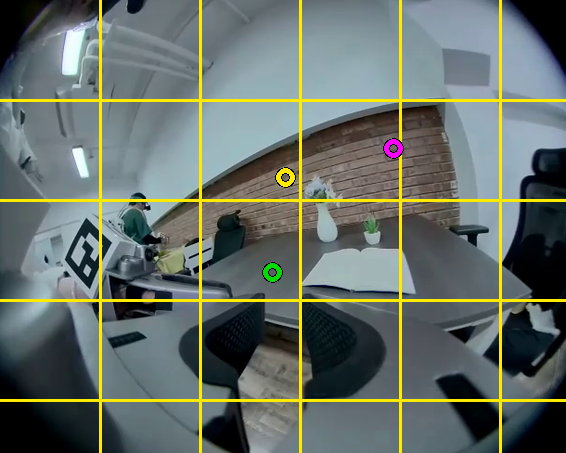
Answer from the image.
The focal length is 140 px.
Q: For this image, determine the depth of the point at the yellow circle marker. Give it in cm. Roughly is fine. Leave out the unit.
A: 108
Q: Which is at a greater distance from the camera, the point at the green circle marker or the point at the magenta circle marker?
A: point at the magenta circle marker
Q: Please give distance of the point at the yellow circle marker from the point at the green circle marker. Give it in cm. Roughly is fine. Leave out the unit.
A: 79
